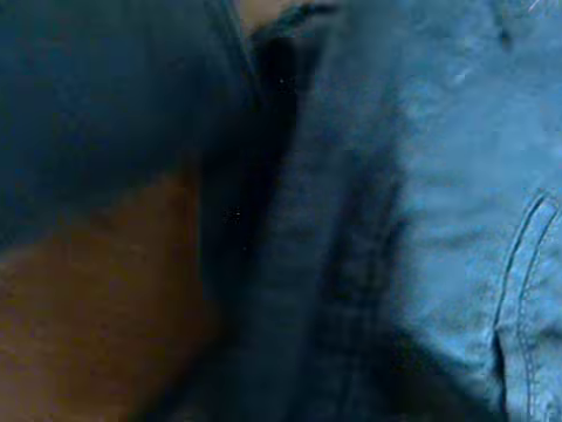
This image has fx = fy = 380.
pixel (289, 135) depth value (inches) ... 4.3
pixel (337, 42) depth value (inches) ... 4.7
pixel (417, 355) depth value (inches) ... 3.0
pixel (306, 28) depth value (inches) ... 4.5
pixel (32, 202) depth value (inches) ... 3.1
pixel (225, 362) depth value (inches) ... 2.9
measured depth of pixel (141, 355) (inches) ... 3.6
